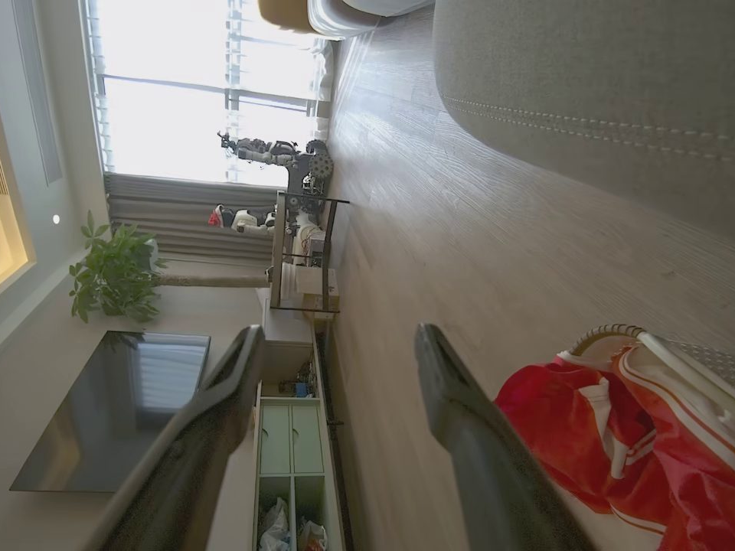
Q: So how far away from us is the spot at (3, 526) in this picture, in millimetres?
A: The camera is 1765 millimetres from the spot at (3, 526).
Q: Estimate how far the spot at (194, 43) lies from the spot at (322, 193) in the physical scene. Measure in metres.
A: I get 1.774 metres.
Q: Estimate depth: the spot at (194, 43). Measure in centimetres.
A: Roughly 328.1 centimetres from the viewpoint.
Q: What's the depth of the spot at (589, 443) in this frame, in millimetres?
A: Estimated at 429 millimetres.
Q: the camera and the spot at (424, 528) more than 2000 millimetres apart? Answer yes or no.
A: no
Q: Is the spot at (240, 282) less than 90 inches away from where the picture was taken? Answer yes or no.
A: no
